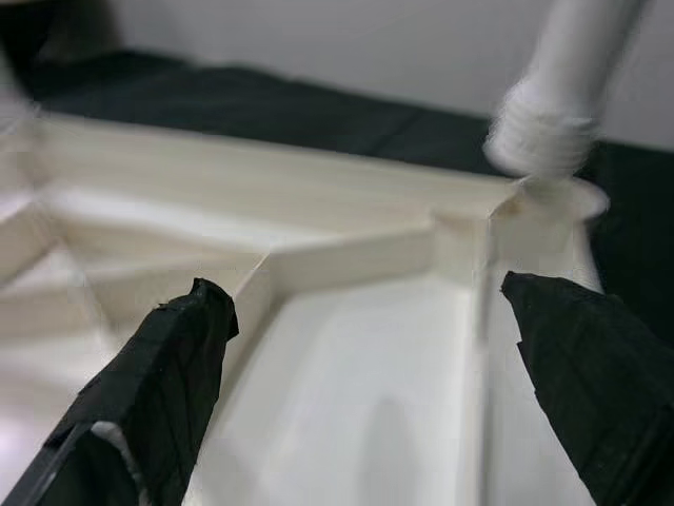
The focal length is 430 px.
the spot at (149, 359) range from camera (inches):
2.6
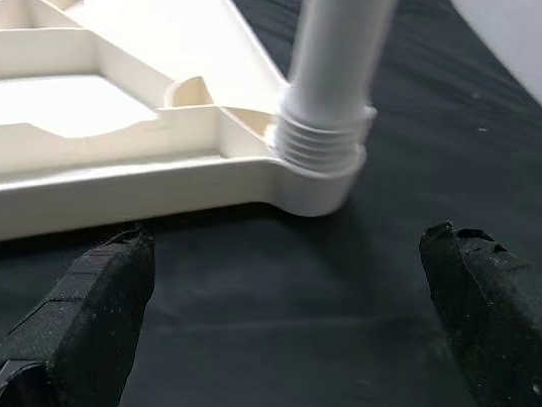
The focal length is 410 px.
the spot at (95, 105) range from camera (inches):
10.8
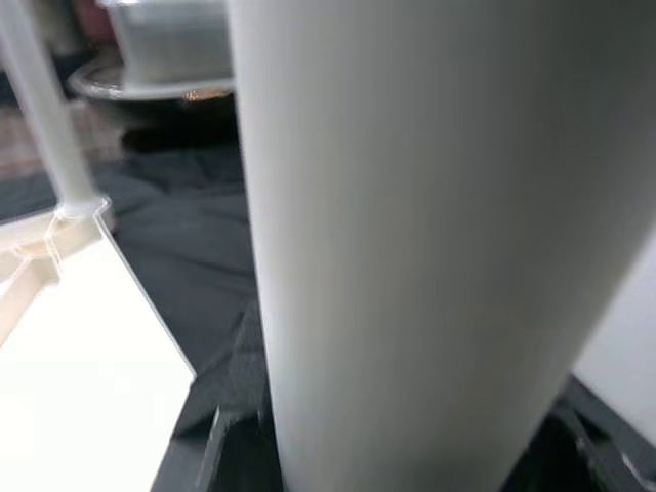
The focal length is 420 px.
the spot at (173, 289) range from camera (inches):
15.0
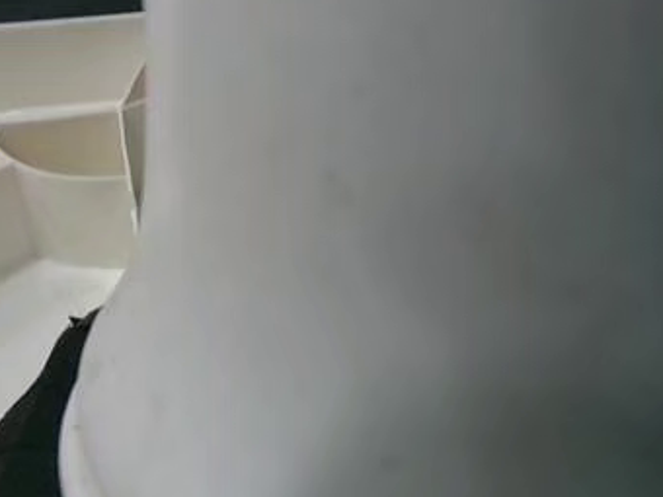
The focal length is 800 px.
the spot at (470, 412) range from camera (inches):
2.7
